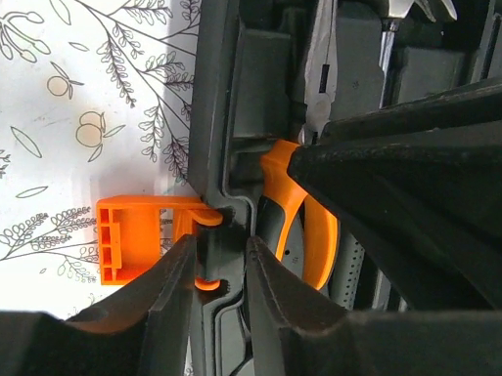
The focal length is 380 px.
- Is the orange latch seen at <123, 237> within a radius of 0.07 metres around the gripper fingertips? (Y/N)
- Y
